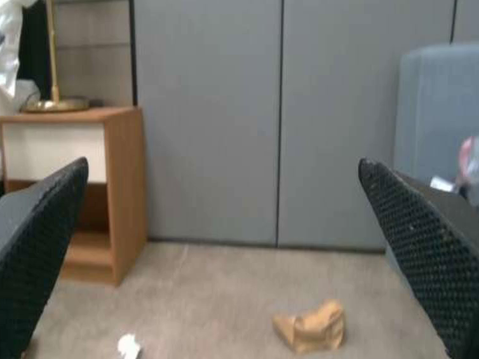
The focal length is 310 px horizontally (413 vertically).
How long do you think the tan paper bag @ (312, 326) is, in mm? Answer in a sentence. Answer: In real life, the tan paper bag @ (312, 326) is about 171 millimeters long.
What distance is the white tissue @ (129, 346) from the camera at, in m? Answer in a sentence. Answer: Relative to the camera, the white tissue @ (129, 346) sits at a depth of 0.767 meters.
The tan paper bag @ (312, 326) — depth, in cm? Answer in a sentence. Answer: In camera coordinates, the tan paper bag @ (312, 326) has a depth of 76.9 centimeters.
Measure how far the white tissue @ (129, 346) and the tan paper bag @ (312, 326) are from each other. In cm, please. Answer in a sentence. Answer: The real-world distance between the white tissue @ (129, 346) and the tan paper bag @ (312, 326) is approximately 45.9 centimeters.
